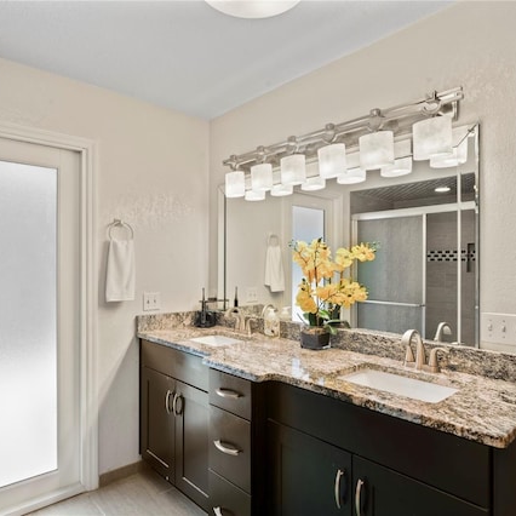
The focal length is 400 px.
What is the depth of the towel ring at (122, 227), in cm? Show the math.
Endpoints: (107, 229), (133, 229)
Real size ≈ 16.3 cm
Size in the image = 133 − 107 = 26 px
Distance from the camera = focal length × real size ÷ size in the image = 400 × 16.3 ÷ 26 = 250.8 cm
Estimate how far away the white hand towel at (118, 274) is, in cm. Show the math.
Endpoints: (120, 239), (120, 302)
Real size ≈ 38.1 cm
Size in the image = 302 − 239 = 63 px
Distance from the camera = focal length × real size ÷ size in the image = 400 × 38.1 ÷ 63 = 241.9 cm
